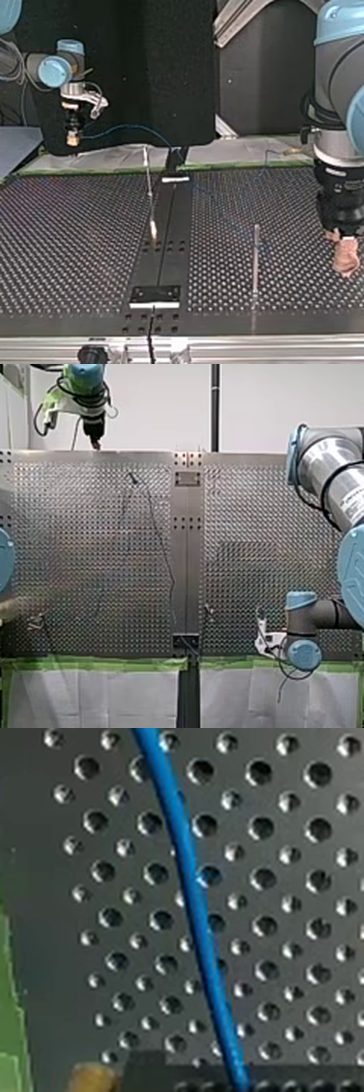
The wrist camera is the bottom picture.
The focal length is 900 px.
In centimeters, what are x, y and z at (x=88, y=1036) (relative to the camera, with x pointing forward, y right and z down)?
(38.2, -3.9, 5.3)

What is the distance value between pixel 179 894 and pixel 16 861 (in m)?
0.061

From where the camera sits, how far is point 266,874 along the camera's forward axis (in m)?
0.326

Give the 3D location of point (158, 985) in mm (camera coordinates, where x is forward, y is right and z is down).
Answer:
(360, -10, 30)

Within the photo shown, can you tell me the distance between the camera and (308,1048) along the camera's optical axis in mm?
360

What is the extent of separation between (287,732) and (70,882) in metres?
0.102

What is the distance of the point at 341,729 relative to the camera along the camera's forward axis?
0.290 m

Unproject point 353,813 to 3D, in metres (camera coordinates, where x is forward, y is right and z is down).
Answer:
(0.304, 0.058, -0.032)

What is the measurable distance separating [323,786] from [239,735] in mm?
32

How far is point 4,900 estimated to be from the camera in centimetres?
35.5

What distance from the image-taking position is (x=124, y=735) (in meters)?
0.309

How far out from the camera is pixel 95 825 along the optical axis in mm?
333

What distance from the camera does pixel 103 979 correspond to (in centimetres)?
36.9

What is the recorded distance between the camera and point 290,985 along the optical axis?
1.134ft

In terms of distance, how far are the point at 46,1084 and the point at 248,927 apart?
12.9cm

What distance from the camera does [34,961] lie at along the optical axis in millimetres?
368

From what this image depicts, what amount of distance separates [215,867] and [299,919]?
0.036 meters
